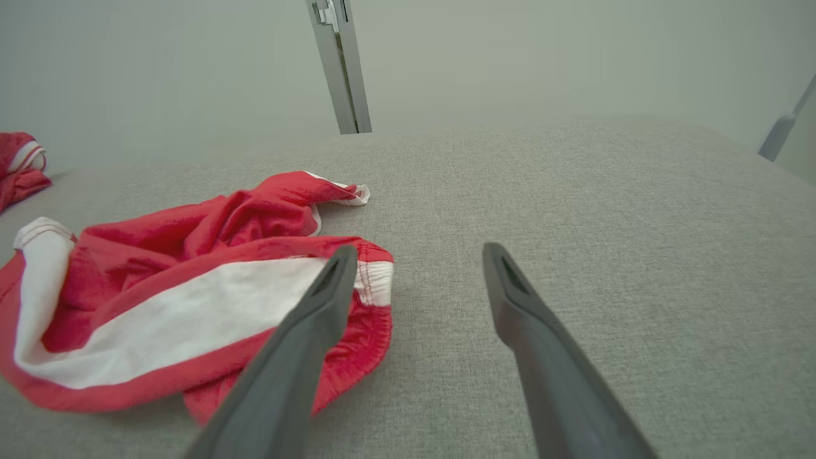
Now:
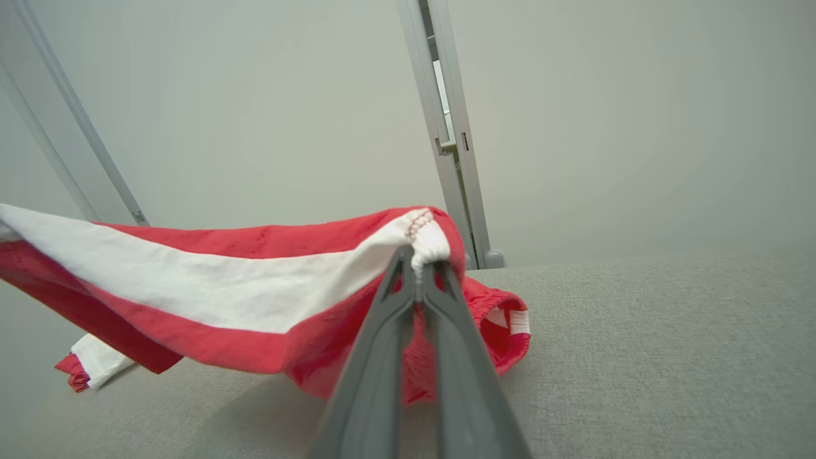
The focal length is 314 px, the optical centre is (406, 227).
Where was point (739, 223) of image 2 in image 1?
[564, 113]
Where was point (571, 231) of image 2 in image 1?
[440, 115]
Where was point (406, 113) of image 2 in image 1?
out of view
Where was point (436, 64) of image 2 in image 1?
out of view
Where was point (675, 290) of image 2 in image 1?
[488, 133]
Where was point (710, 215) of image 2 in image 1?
[545, 105]
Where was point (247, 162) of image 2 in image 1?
[82, 16]
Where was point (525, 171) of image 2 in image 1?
[402, 51]
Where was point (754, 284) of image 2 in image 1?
[540, 129]
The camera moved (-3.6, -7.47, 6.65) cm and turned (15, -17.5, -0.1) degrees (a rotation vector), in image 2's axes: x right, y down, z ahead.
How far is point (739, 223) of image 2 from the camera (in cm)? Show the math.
In image 1: (564, 113)
Lens distortion: too large to triangulate
Depth by eye ≈ 52.5 cm
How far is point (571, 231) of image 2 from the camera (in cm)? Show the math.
In image 1: (440, 115)
Lens distortion: small
Without the rotation = (440, 115) rotated by (-15, 17.5, 0.1) degrees = (539, 197)
Disparity in y = 197 - 231 = -34 px
Pixels from centre = 197 - 227 = -30 px
Depth = (focal length * move down - pixels from centre * move ahead) / disparity = (314 * (-7.47) - (-30) * 6.65) / (-34) = (-2345.58 - (-199.5)) / (-34) = -2146.08 / (-34) = 63.1 cm
